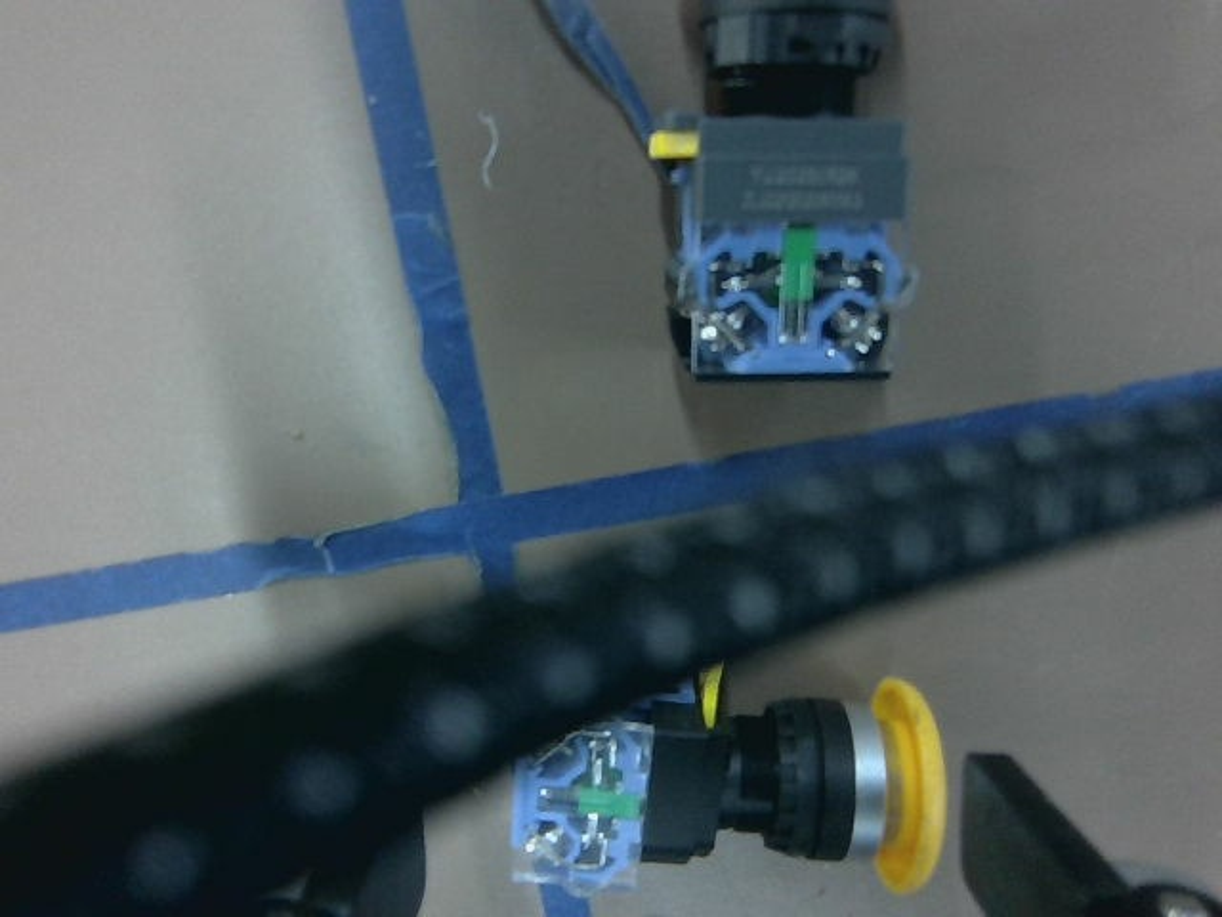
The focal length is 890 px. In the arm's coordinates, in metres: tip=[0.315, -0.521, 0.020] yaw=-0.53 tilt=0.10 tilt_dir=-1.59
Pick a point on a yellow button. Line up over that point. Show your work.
Yellow button: pixel (783, 812)
Where the gripper would land: (685, 779)
Offset right in the picture ≈ 0.018 m
Offset up in the picture ≈ -0.007 m
Picture right, in the arm's axes = (cos(yaw), sin(yaw)) = (cos(-0.53), sin(-0.53)) = (0.863, -0.506)
Picture up, in the arm's axes = (-sin(yaw), cos(yaw)) = (0.506, 0.863)
Move = offset right × picture right + offset up × picture up = 0.018 × (0.863, -0.506) + (-0.007) × (0.506, 0.863) = (0.012, -0.015) m
Target = tip + move = (0.315, -0.521) + (0.012, -0.015) = (0.327, -0.536) m
Distance to move = √(0.012² + (-0.015)²) = 0.019 m
Lined up to begin with (within 0.02 m)? 0.019 < 0.02, so yes
